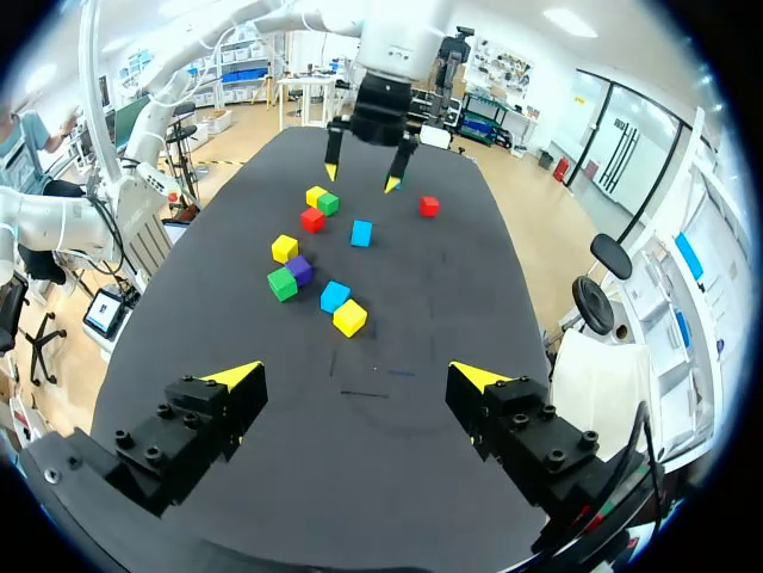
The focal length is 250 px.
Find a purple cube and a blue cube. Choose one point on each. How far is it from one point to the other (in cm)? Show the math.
Purple cube: pixel (301, 269), depth ≈ 34.1 cm
Blue cube: pixel (335, 295), depth ≈ 32.4 cm
Offset in the image plane ≈ 6.1 cm
Depth offset = 34.1 - 32.4 = 1.7 cm
Total distance = √(offset in the image plane² + depth offset²) = √(6.1² + 1.7²) = 6.3 cm
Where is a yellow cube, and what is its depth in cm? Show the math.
Pixel: (351, 315)
Edges: (340, 307), (360, 328)
Apparent span = √((360 - 340)² + (328 - 307)²) = 29 px
True span ≈ 3.6 cm
Depth = focal length × true span / apparent span = 250 × 3.6 / 29 = 31.0 cm
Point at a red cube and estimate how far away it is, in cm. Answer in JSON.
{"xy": [314, 220], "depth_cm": 41.0}
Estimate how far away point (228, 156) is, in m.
2.103
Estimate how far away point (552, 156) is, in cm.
320.1
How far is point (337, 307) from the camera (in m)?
0.326
